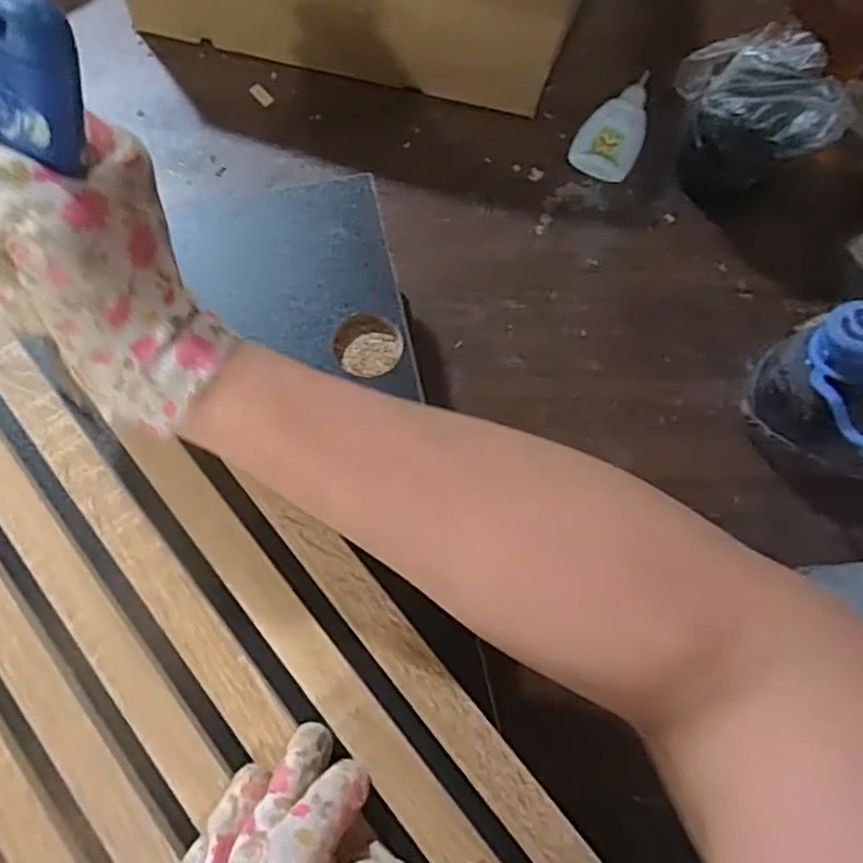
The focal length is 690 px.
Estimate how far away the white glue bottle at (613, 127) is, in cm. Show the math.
Opposite edges: (649, 71), (594, 180)
True size ≈ 8.5 cm
Size in the image = √((649 − 594)² + (180 − 71)²) = 122 px
Depth = focal length × true size / size in the image = 690 × 8.5 / 122 = 48.1 cm
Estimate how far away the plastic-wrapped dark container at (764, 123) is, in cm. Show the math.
Opposite edges: (678, 179), (848, 92)
True size ≈ 12.1 cm
Size in the image = √((848 − 678)² + (179 − 92)²) = 191 px
Depth = focal length × true size / size in the image = 690 × 12.1 / 191 = 43.7 cm
